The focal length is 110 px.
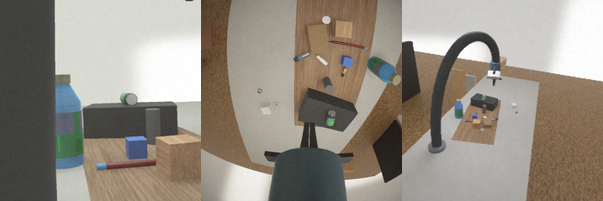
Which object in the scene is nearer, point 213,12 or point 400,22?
point 400,22

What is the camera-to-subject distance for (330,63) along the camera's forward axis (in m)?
0.339

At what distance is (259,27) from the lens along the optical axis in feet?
0.929

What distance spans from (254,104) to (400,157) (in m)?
2.335

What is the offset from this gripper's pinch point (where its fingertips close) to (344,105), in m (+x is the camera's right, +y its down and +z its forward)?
(0.139, -0.016, 0.228)

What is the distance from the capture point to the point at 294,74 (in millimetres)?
369

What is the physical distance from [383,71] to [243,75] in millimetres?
460

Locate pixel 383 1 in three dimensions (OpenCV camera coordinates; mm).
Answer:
(254, -319, 188)

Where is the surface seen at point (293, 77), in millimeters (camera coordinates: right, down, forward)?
(-28, -77, 376)

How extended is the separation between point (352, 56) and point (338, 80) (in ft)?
0.321

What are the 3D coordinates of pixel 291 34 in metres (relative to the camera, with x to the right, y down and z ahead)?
(-0.032, -0.194, 0.296)

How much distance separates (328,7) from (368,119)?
1.934m

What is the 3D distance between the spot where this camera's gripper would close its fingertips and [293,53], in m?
0.258

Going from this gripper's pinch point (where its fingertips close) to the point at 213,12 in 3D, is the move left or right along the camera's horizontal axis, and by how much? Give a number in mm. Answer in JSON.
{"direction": "left", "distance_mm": 1206}

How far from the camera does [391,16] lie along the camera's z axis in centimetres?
21.1

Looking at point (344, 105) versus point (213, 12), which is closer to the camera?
point (344, 105)

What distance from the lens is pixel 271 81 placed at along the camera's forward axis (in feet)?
1.276

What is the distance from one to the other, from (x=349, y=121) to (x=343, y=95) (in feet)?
0.334

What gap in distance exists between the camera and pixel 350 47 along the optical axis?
11.86 inches

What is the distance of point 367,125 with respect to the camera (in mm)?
1804

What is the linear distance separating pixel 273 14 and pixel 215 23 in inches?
58.97

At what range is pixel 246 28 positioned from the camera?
0.924ft

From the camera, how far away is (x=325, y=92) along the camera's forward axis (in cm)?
39.9
